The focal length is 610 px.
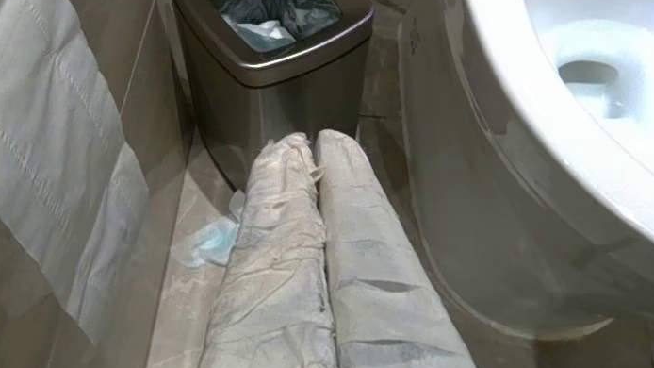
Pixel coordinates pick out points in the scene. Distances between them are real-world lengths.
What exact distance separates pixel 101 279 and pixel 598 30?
0.604 m

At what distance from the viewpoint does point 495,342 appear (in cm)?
79.4

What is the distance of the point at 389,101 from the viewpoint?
100.7 cm

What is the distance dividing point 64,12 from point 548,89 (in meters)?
0.340

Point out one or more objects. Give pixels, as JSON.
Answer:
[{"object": "bin", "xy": [270, 39]}]

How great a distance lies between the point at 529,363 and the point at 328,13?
49.3cm

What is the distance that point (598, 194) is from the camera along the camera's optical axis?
0.407 m

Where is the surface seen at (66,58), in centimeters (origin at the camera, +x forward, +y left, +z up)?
(25.3, 11.4, 5.5)

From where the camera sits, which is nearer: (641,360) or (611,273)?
(611,273)

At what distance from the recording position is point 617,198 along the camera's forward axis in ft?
1.327

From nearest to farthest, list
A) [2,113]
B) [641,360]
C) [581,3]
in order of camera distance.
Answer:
[2,113], [581,3], [641,360]

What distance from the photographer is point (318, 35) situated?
64.3 cm

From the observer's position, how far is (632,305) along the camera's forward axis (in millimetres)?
535

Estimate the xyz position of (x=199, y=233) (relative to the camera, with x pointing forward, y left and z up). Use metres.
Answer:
(0.848, 0.184, -0.071)

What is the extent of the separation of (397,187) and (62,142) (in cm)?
69.9

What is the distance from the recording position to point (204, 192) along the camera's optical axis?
0.886m

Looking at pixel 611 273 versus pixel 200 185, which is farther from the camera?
pixel 200 185

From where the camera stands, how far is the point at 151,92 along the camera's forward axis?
70.6 cm
